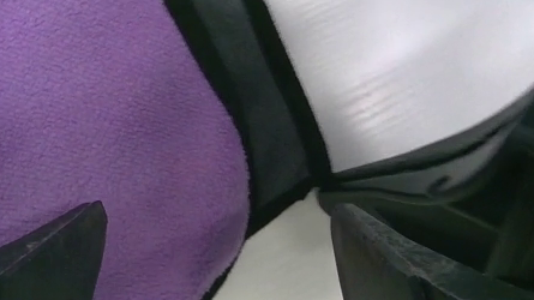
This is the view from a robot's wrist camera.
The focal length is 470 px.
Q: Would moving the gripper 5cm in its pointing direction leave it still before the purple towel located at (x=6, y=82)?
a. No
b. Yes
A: a.
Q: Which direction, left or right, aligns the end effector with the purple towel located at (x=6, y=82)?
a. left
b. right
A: a.
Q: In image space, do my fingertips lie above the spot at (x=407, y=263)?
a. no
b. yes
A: b.
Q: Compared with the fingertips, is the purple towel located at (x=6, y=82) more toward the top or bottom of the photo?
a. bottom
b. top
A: b.
